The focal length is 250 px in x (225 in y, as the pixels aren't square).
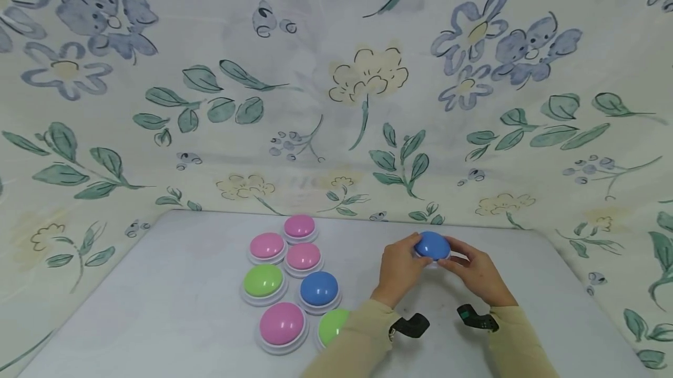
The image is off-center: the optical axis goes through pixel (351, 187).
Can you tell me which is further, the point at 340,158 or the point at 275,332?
the point at 340,158

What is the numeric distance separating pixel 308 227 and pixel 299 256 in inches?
3.27

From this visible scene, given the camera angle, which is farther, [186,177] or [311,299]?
[186,177]

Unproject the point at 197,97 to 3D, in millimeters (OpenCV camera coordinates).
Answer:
(-266, -173, 441)

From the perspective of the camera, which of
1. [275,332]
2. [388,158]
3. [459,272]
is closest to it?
[275,332]

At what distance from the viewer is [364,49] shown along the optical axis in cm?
40.0

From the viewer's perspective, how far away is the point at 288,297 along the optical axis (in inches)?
19.26

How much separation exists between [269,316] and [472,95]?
0.55 meters

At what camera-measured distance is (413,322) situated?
0.39 meters

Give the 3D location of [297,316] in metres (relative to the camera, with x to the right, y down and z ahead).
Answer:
(-0.094, 0.251, 0.447)

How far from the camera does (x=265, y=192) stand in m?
0.61

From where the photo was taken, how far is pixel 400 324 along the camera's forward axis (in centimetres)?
39.1

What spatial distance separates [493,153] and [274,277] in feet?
1.73

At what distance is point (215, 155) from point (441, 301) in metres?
0.57

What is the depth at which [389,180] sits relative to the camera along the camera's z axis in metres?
0.58

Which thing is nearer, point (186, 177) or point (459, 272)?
point (459, 272)

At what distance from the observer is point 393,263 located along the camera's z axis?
437 mm

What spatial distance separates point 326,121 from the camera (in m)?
0.48

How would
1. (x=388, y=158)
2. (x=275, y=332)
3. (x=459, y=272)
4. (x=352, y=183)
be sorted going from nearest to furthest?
1. (x=275, y=332)
2. (x=459, y=272)
3. (x=388, y=158)
4. (x=352, y=183)

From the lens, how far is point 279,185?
595mm

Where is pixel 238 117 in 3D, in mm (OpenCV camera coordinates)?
(-208, -143, 468)

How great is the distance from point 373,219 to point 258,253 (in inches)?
11.55

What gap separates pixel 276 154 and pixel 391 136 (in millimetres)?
240
